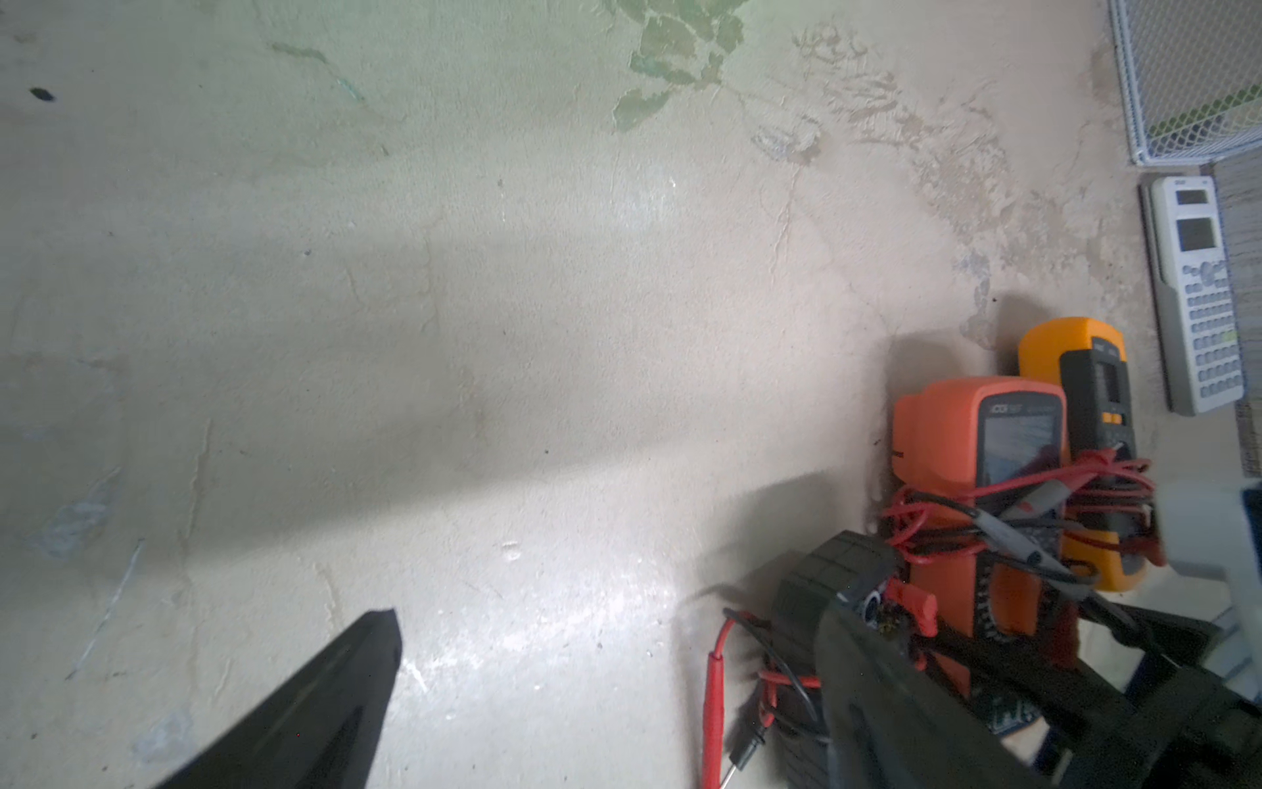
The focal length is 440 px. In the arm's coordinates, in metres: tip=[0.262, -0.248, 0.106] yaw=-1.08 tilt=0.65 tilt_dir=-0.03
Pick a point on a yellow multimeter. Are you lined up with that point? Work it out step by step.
Yellow multimeter: pixel (1071, 352)
Spot straight below the gripper: (538, 539)
Error right in the image ≈ 0.284 m
Error up in the image ≈ 0.078 m
Image right, in the arm's axes = (cos(yaw), sin(yaw)) = (cos(-1.08), sin(-1.08)) = (0.471, -0.882)
Image up, in the arm's axes = (-sin(yaw), cos(yaw)) = (0.882, 0.471)
Move = error right × image right + error up × image up = 0.284 × (0.471, -0.882) + 0.078 × (0.882, 0.471) = (0.203, -0.214) m
New position = tip + move = (0.262, -0.248) + (0.203, -0.214) = (0.465, -0.462) m
Length of the move = √(0.203² + (-0.214)²) = 0.295 m
Lined up (within 0.02 m)? 0.295 ≥ 0.02, so no
